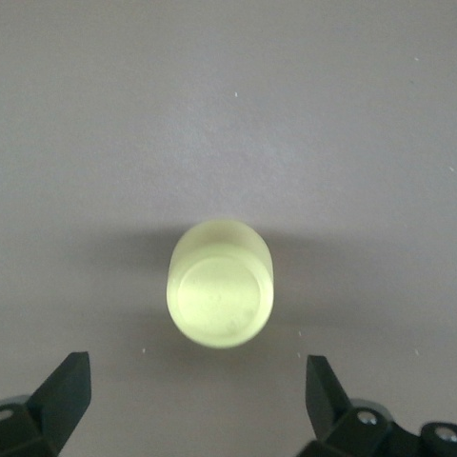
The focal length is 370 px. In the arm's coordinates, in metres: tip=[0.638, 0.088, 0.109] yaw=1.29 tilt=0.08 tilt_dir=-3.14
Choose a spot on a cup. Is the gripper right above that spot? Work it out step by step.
Cup: pixel (220, 294)
Where the gripper would land: (206, 341)
Error right in the image: about 0.007 m
Error up in the image: about 0.025 m
Image right, in the arm's axes = (cos(yaw), sin(yaw)) = (cos(1.29), sin(1.29)) = (0.277, 0.961)
Image up, in the arm's axes = (-sin(yaw), cos(yaw)) = (-0.961, 0.277)
Move = error right * image right + error up * image up = 0.007 * (0.277, 0.961) + 0.025 * (-0.961, 0.277) = (-0.022, 0.014) m
New position = tip + move = (0.638, 0.088) + (-0.022, 0.014) = (0.616, 0.102) m
Length of the move = sqrt((-0.022)^2 + 0.014^2) = 0.026 m
Lined up (within 0.02 m)? 0.026 >= 0.02, so no
